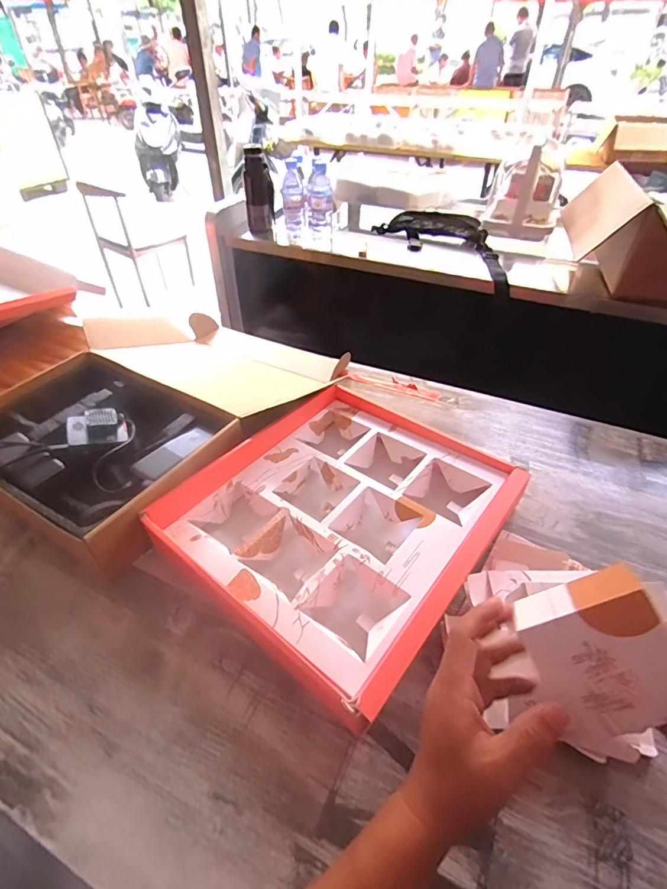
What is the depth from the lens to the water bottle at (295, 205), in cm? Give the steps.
Edge pixels: (290, 157), (297, 243)
Real size across the line of sight ≈ 23.5 cm
Size in pixels = √((297 - 290)² + (243 - 157)²) = 86 px
Focal length ≈ 440 px
Distance = focal length · real size / size in pixels = 440 · 23.5 / 86 = 120.2 cm
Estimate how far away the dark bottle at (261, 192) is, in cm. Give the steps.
Edge pixels: (257, 145), (261, 240)
Real size across the line of sight ≈ 26.5 cm
Size in pixels = √((261 - 257)² + (240 - 145)²) = 95 px
Distance = focal length · real size / size in pixels = 440 · 26.5 / 95 = 122.7 cm
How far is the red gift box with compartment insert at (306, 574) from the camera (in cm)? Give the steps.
Edge pixels: (526, 469), (351, 731)
Real size across the line of sight ≈ 41.4 cm
Size in pixels = √((526 - 351)² + (731 - 469)²) = 315 px
Distance = focal length · real size / size in pixels = 440 · 41.4 / 315 = 57.8 cm
